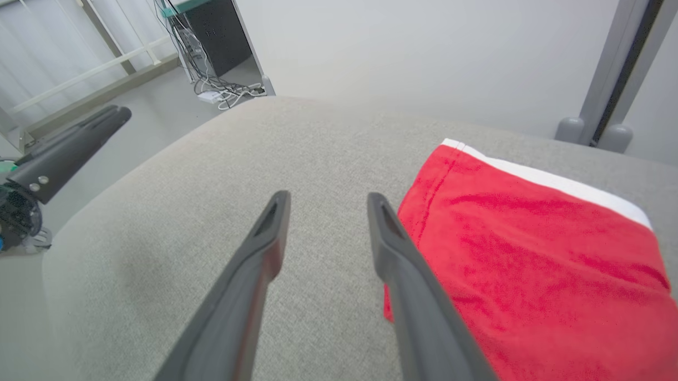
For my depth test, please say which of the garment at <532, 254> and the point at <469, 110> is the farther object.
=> The point at <469, 110> lies farther out.
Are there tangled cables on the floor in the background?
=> Yes, there is a tangle of cables on the floor in the background.
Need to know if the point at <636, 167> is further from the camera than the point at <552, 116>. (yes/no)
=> No
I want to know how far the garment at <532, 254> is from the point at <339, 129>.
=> approx 0.301 metres
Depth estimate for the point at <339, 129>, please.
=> Maybe 0.405 metres.
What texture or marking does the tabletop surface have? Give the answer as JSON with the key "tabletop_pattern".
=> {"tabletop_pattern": "fine speckles"}
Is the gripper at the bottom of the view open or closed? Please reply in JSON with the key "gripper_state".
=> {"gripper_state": "open"}
